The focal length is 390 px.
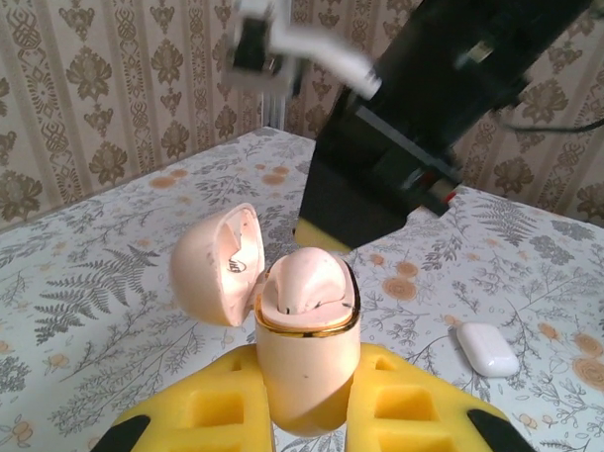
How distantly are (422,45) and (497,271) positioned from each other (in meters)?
0.41

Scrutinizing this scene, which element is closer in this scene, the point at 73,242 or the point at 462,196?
the point at 73,242

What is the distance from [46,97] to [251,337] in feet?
1.39

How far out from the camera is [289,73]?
6.93 inches

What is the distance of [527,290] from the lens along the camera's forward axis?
471 millimetres

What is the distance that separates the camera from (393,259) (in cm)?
50.1

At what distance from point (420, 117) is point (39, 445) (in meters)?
0.34

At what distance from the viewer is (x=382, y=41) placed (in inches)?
29.05

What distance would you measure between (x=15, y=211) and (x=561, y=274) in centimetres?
74.0

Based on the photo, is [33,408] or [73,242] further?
[73,242]

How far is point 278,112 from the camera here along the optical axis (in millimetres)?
919

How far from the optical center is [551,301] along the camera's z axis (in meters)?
0.46

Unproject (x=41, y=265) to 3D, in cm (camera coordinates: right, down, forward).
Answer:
(-29.9, 4.5, 43.6)

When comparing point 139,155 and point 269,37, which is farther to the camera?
point 139,155

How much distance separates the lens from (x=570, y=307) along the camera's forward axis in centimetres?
45.1

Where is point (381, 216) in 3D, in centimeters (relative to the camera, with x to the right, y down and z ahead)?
(4.0, -0.5, 19.6)

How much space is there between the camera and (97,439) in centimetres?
28.3

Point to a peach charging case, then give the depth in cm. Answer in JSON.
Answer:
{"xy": [307, 357], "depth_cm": 7.0}
